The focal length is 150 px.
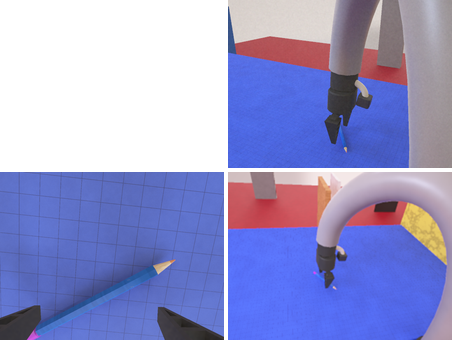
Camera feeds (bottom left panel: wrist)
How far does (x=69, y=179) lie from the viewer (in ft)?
0.327

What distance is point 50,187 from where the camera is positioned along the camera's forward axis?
0.101 meters

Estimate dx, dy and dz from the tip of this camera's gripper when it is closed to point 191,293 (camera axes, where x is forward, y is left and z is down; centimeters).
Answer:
(0.9, -6.8, -1.1)

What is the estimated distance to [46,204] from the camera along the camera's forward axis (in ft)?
0.336

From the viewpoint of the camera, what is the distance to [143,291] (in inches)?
4.45

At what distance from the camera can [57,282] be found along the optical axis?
11.2cm

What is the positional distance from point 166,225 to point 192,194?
2.6 centimetres

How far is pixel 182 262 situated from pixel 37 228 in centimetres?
10.4

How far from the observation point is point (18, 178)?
10.0cm

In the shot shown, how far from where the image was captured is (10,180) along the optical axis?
0.327ft

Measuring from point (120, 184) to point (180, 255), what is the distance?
0.064 m

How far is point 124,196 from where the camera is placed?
0.102 metres

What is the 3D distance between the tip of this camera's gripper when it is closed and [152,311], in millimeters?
42

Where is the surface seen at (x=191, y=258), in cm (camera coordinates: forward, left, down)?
(10.9, -5.7, 0.2)

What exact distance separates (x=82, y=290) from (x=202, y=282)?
0.089m

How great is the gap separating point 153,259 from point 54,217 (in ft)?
0.244

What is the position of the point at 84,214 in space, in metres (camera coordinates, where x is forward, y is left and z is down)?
(0.103, 0.018, -0.028)

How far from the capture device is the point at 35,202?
0.102 metres

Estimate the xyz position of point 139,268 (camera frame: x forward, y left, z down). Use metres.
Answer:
(0.110, -0.020, 0.009)

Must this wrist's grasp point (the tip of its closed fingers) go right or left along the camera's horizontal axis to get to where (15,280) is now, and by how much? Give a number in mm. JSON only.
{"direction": "left", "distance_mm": 61}

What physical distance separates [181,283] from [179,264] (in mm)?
14
